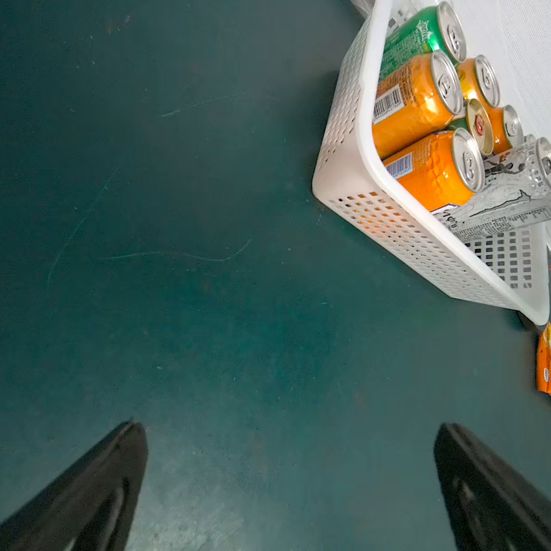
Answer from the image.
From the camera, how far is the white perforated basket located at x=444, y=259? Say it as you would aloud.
Twelve inches.

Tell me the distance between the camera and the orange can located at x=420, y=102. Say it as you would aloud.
Ten inches.

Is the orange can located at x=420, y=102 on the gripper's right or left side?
Right.

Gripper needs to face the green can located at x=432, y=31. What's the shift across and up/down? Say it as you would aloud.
Right: five inches; up: six inches.

